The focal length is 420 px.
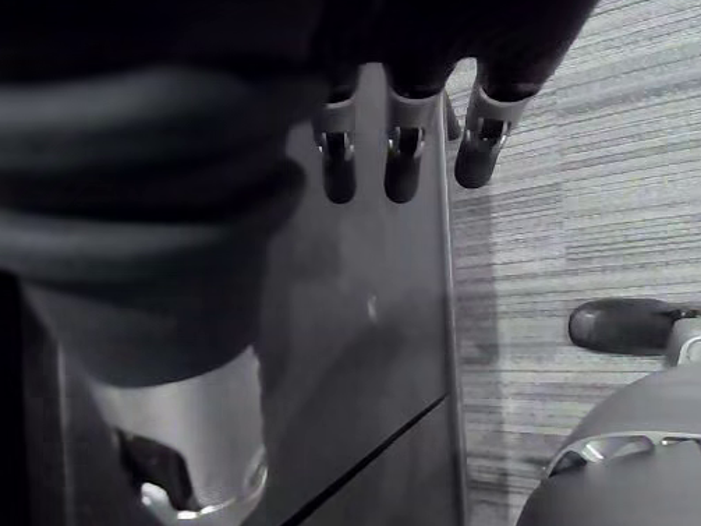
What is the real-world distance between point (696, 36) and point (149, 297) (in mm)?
705

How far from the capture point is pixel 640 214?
0.535m

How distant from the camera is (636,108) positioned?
0.550m

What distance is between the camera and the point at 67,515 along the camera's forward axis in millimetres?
81

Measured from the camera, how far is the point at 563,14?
0.084m

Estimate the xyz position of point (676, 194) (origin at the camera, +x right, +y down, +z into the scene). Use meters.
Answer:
(0.391, -0.081, 0.521)

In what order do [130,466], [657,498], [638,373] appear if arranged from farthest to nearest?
[638,373] → [657,498] → [130,466]

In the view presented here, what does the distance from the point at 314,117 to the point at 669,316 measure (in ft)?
1.727

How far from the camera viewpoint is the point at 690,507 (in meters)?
0.109

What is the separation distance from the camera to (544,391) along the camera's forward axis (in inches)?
22.05

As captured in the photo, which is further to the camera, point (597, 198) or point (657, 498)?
point (597, 198)

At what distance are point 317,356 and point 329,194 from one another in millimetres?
72

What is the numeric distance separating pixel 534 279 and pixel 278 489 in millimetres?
514

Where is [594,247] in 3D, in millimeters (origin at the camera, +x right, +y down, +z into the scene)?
(314, -19, 553)

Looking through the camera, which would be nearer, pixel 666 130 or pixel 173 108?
pixel 173 108

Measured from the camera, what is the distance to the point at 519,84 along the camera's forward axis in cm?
11.3

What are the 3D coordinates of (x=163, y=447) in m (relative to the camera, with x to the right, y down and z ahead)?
(-0.029, 0.028, 0.062)

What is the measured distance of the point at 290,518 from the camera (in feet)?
0.521

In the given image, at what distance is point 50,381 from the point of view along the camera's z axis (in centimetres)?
8.3

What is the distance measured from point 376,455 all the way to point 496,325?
405 mm

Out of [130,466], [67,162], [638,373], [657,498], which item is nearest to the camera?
[67,162]

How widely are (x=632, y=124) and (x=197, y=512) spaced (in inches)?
25.50

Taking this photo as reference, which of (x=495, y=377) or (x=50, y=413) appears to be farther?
(x=495, y=377)
